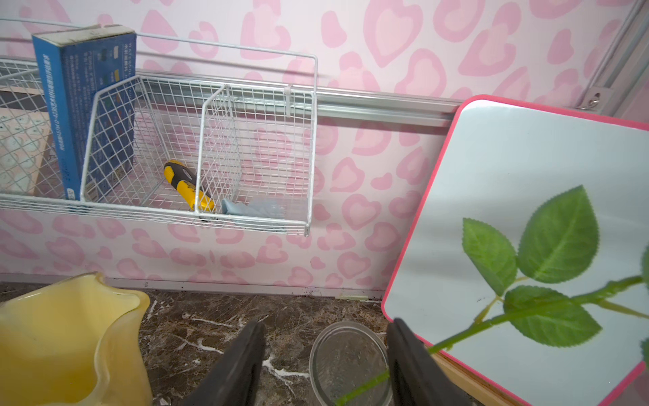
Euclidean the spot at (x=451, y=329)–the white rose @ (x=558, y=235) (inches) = 10.8
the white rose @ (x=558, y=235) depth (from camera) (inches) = 5.5
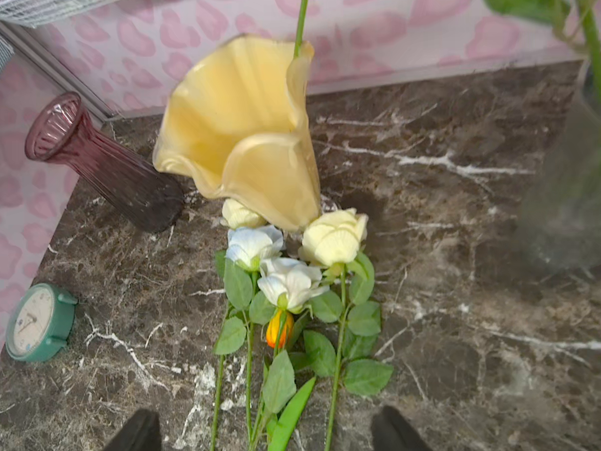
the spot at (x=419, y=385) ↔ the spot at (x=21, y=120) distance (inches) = 32.5
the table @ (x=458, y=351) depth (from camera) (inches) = 14.0
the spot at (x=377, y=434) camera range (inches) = 3.6
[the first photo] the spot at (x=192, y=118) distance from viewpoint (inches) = 13.7
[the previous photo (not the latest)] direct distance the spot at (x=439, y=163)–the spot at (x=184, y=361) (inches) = 19.8
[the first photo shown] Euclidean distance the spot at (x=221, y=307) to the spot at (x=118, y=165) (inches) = 11.9
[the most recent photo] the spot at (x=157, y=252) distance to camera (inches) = 21.2
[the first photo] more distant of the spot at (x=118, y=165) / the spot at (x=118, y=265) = spot at (x=118, y=265)
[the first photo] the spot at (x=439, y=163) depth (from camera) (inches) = 12.6
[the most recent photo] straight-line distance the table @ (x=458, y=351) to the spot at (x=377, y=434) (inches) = 11.9
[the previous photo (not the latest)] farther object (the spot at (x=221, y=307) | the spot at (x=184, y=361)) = spot at (x=221, y=307)
